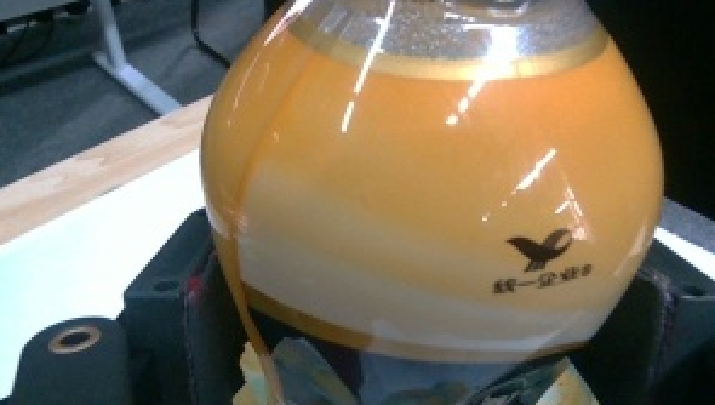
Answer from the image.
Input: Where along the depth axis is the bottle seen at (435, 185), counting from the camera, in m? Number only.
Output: 0.059
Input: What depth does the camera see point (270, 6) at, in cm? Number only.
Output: 137.4
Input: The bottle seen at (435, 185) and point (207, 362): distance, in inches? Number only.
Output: 1.7
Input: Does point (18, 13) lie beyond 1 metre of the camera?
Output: yes
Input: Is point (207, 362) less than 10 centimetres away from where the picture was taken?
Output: yes
